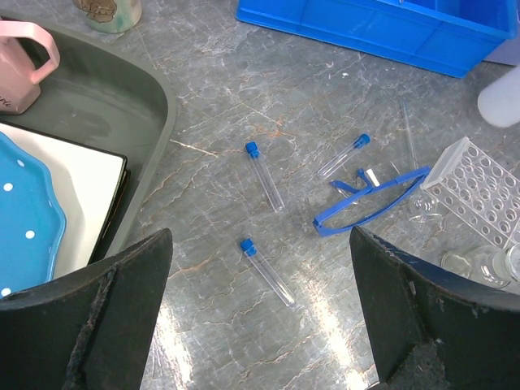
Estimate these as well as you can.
For someone looking through this camera's viewfinder, is the white squeeze bottle at (499, 99) on their right or left?
Answer:
Right
To push the white squeeze bottle at (499, 99) away from the gripper, which side of it should your hand go on, left or right, as seen from the camera?
Answer:
Left
